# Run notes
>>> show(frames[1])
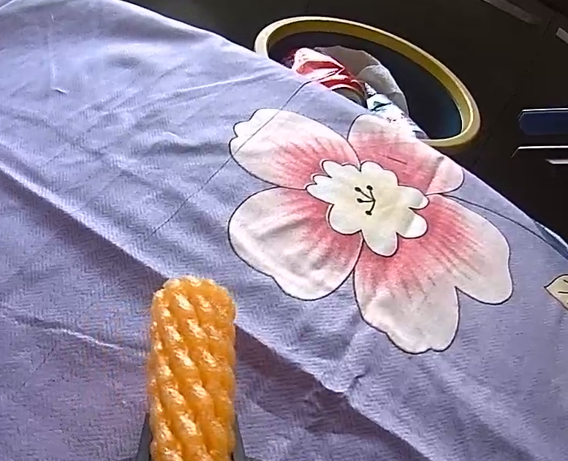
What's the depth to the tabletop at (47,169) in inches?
It's roughly 8.4 inches from the lens.
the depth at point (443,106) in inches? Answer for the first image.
Point (443,106) sits about 19.0 inches away.
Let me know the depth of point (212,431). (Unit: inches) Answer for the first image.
It's about 3.6 inches away.
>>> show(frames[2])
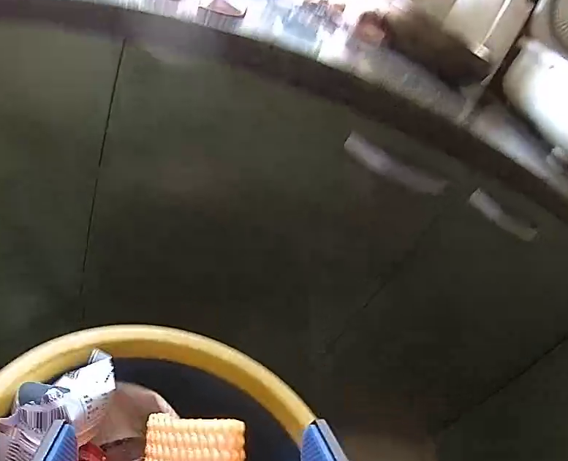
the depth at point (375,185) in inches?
I'd estimate 20.4 inches.
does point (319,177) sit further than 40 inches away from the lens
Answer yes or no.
no
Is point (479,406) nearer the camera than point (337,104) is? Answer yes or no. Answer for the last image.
no
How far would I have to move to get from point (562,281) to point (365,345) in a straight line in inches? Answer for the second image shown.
It's about 14.5 inches.
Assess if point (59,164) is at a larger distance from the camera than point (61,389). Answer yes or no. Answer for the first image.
yes
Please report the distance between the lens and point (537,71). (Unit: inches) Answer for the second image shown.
29.6 inches, roughly.
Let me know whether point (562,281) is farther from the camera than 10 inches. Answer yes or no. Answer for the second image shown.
yes
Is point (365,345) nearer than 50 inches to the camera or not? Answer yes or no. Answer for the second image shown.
yes
